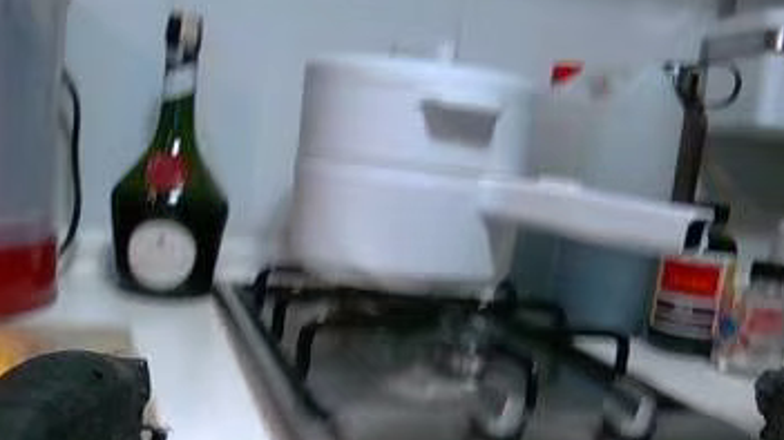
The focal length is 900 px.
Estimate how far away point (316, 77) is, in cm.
73.3
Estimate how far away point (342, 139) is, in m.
0.698
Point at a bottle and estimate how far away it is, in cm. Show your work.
Pixel: (168, 202)
Endpoints: (169, 16), (169, 295)
Size in pixels = 295 - 16 = 279 px
Actual size ~ 24.3 cm
Distance from the camera = focal length * actual size / size in pixels = 900 * 24.3 / 279 = 78.4 cm
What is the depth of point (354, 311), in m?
0.722
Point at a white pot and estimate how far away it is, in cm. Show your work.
Pixel: (412, 186)
Endpoints: (492, 284), (513, 76)
Size in pixels = sqrt((513 - 492)**2 + (284 - 76)**2) = 209 px
Actual size ~ 16.4 cm
Distance from the camera = focal length * actual size / size in pixels = 900 * 16.4 / 209 = 70.6 cm
